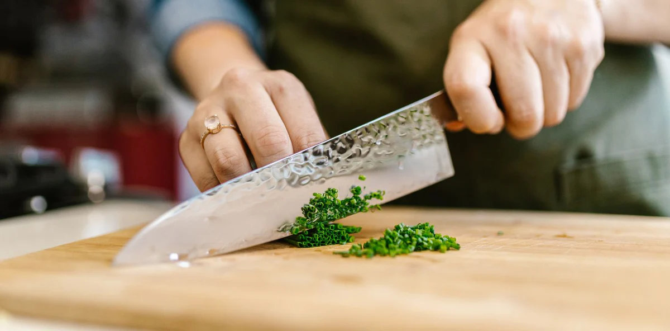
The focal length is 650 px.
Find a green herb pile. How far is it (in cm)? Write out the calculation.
Position in the image: (341, 234)
Endpoints: (297, 217), (459, 245)
Apparent span = sqrt((459 - 297)**2 + (245 - 217)**2) = 164 px
True span ~ 8.8 cm
Depth = focal length * true span / apparent span = 650 * 8.8 / 164 = 34.9 cm
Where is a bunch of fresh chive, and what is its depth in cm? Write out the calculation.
Position in the image: (403, 241)
Endpoints: (335, 253), (454, 237)
Apparent span = sqrt((454 - 335)**2 + (253 - 237)**2) = 120 px
True span ~ 6.1 cm
Depth = focal length * true span / apparent span = 650 * 6.1 / 120 = 33.0 cm
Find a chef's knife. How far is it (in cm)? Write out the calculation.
Position in the image: (295, 179)
Endpoints: (113, 263), (456, 117)
Apparent span = sqrt((456 - 113)**2 + (263 - 117)**2) = 373 px
True span ~ 19.8 cm
Depth = focal length * true span / apparent span = 650 * 19.8 / 373 = 34.5 cm
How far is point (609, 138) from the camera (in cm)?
48.6
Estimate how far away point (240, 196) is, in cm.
33.4
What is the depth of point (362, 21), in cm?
49.2
